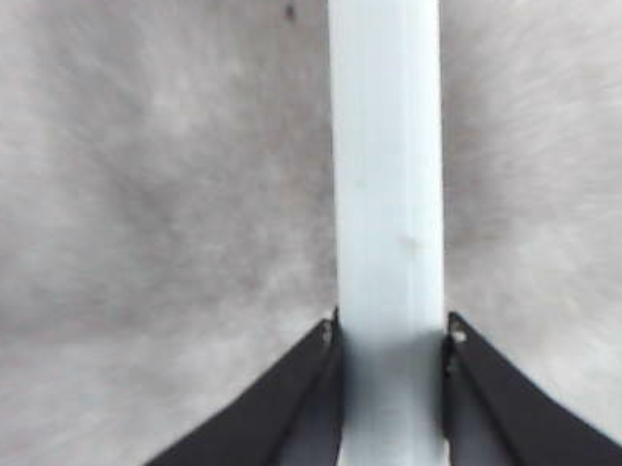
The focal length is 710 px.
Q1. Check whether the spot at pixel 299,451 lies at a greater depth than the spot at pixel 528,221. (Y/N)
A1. N

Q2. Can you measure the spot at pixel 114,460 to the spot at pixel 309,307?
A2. 6 cm

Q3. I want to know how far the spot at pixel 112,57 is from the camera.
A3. 20 cm

